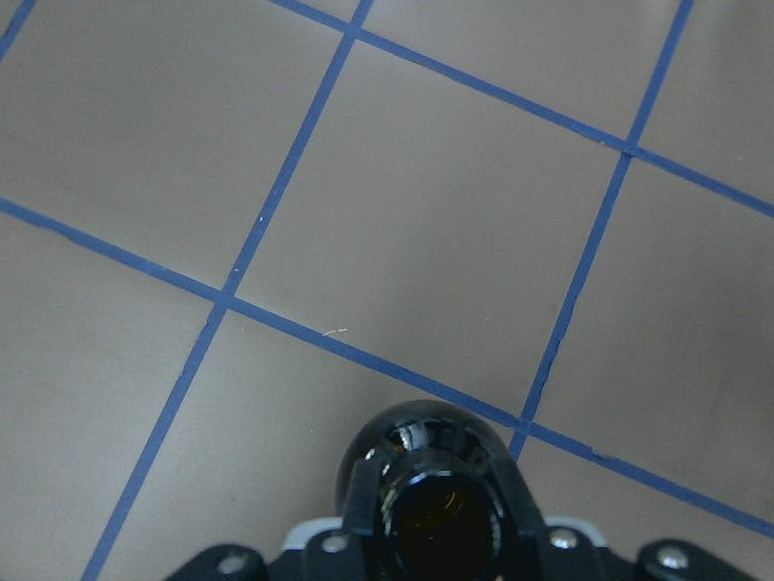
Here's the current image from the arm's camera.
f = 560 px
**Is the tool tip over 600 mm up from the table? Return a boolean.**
False

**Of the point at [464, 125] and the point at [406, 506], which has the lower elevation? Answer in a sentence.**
The point at [464, 125] is lower.

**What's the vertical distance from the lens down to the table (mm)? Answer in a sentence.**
The camera is at 417 mm.

